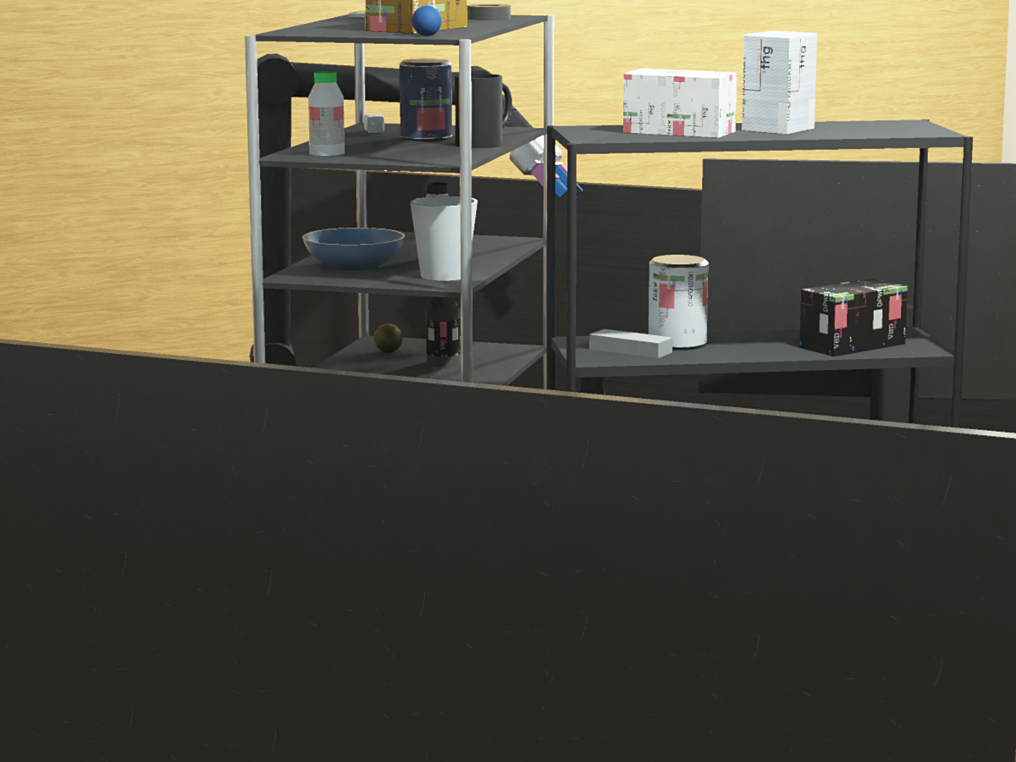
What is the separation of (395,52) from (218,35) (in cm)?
47.9

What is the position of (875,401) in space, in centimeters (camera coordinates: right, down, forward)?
(51.6, 2.9, 317.8)

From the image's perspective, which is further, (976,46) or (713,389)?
(976,46)

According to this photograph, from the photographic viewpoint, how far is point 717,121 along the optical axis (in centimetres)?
274.7

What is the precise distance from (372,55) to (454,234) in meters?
2.875

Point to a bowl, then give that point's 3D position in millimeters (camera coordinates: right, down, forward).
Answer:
[353,246], at (-210, -182, 3080)

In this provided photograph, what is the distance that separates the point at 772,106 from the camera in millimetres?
2786

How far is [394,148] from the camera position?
311.7cm

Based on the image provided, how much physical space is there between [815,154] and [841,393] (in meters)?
3.343

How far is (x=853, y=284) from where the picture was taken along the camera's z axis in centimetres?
288.2

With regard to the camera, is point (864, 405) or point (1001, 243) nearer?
point (1001, 243)

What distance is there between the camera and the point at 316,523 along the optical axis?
2.789m

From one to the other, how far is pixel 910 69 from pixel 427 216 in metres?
3.797

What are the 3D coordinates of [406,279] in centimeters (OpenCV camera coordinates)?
(-13.6, -13.6, 305.6)

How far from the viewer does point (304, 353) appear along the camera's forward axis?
4.070 metres

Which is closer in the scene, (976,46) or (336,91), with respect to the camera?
(336,91)

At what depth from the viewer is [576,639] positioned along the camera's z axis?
2687 millimetres

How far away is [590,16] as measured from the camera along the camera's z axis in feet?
19.890
